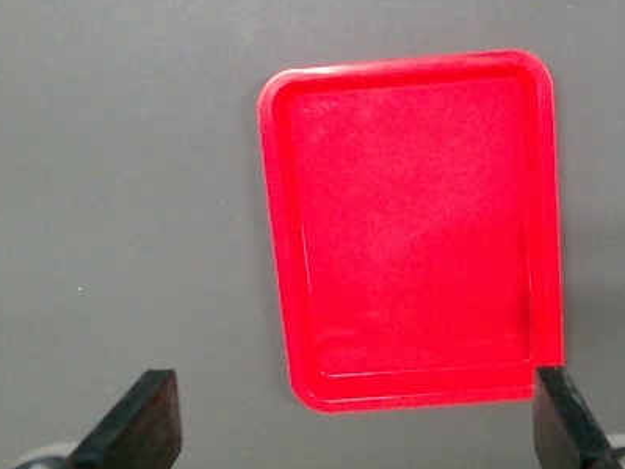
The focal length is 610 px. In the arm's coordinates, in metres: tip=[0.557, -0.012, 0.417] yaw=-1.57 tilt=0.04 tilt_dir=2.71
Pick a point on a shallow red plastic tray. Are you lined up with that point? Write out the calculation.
Shallow red plastic tray: pixel (411, 167)
Where the gripper would land: (394, 187)
Gap right in the image ≈ 0.016 m
Gap up in the image ≈ 0.020 m
Image right, in the arm's axes = (cos(yaw), sin(yaw)) = (cos(-1.57), sin(-1.57)) = (0.001, -1.000)
Image up, in the arm's axes = (-sin(yaw), cos(yaw)) = (1.000, 0.001)
Move = gap right * image right + gap up * image up = 0.016 * (0.001, -1.000) + 0.020 * (1.000, 0.001) = (0.020, -0.016) m
Target = tip + move = (0.557, -0.012) + (0.020, -0.016) = (0.577, -0.028) m
Distance to move = sqrt(0.020^2 + (-0.016)^2) = 0.026 m
Lined up (within 0.02 m)? 0.026 >= 0.02, so no
